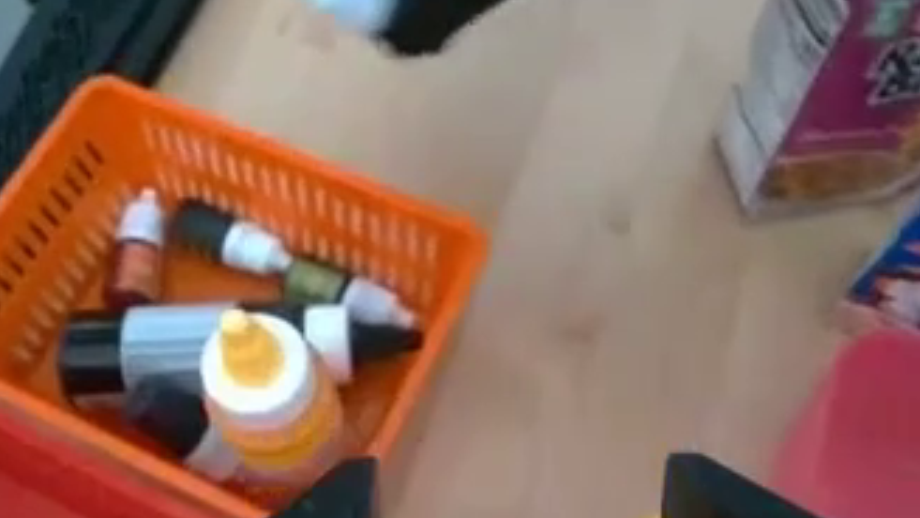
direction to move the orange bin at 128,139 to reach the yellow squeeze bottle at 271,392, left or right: right
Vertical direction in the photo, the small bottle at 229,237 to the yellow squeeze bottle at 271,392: down.
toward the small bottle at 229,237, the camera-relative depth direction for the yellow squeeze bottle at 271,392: farther
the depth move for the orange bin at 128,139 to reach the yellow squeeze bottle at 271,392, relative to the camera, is closer
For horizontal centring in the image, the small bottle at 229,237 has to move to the right.
